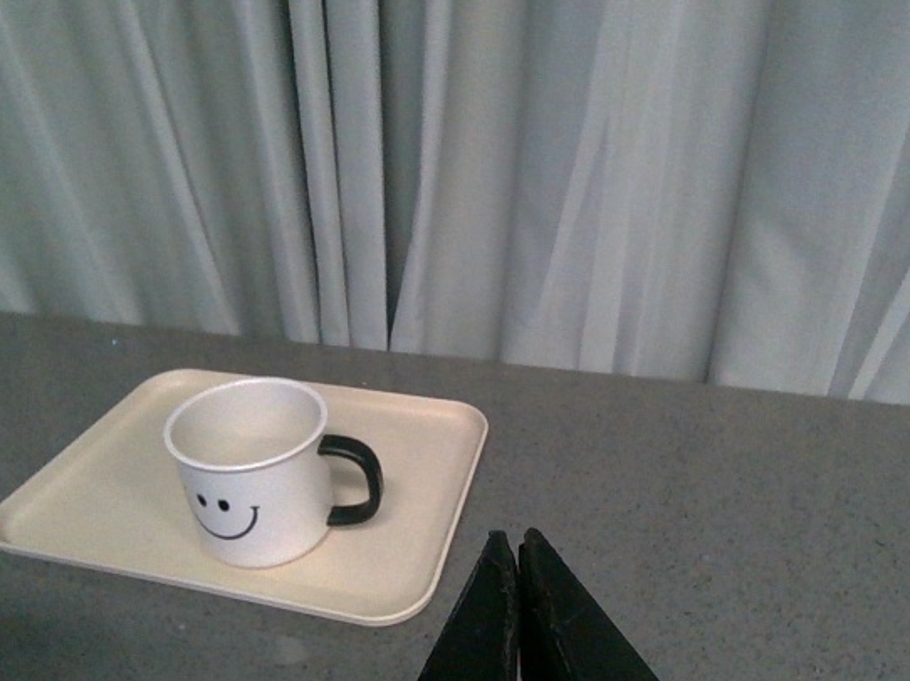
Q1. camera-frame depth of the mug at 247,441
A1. 44.3 cm

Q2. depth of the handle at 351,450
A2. 39.1 cm

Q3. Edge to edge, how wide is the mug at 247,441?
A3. 9.8 cm

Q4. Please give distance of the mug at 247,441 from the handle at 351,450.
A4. 9.4 cm

